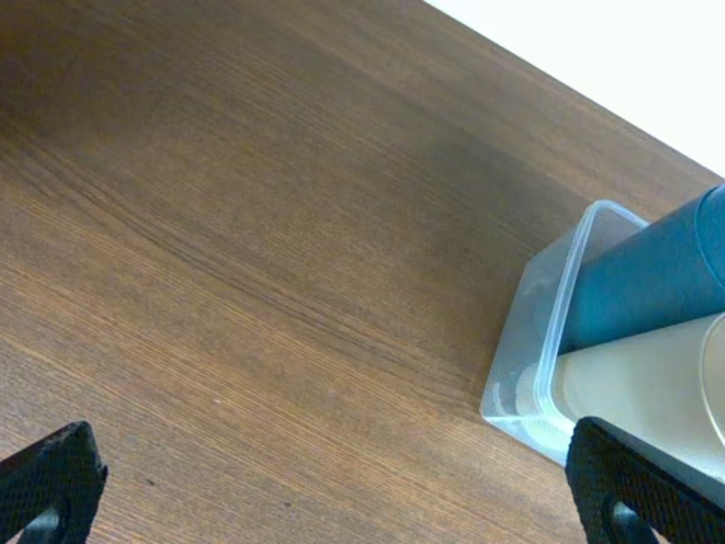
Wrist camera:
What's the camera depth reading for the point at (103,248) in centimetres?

35.2 cm

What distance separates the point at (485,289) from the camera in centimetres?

44.4 cm

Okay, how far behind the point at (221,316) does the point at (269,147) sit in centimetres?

6.9 cm

